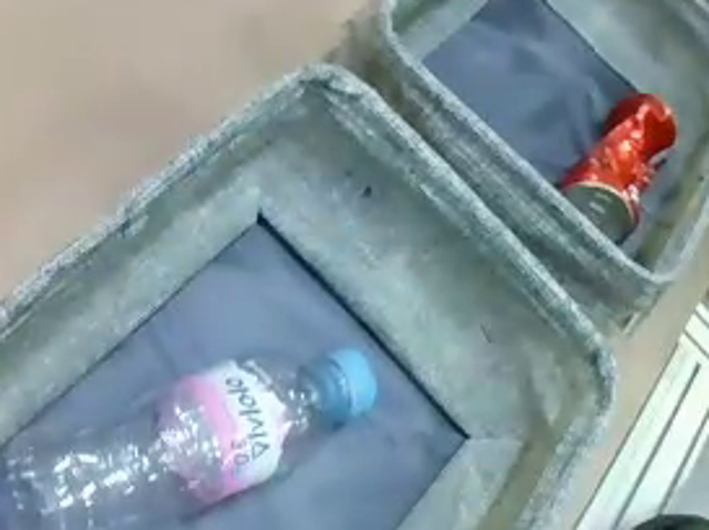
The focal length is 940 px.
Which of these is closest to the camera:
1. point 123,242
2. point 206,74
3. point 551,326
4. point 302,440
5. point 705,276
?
point 123,242

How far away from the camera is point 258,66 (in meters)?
0.548

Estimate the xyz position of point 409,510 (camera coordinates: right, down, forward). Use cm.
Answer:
(2.7, 12.0, 45.2)

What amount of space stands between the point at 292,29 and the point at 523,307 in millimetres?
232

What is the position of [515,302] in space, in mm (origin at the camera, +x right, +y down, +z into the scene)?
(82, 18, 474)

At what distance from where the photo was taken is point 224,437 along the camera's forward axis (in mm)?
381

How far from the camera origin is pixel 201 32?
54.2cm

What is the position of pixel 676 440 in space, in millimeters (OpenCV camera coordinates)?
(269, 142, 745)

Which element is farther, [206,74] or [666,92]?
[666,92]

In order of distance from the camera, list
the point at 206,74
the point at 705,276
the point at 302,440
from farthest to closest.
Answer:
the point at 705,276 → the point at 206,74 → the point at 302,440

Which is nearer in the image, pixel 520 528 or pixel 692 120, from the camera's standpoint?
pixel 520 528

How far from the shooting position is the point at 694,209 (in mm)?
546

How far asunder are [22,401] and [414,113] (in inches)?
9.58

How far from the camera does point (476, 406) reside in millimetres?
480

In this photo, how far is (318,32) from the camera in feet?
1.915

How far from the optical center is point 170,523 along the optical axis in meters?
0.399

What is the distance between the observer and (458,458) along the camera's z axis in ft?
1.556

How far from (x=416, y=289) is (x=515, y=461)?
0.101m

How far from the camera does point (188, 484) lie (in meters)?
0.387

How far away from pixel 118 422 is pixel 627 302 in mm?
273

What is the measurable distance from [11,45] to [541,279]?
305mm

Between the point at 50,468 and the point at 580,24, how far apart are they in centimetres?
51.1

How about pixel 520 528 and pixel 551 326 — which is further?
pixel 551 326
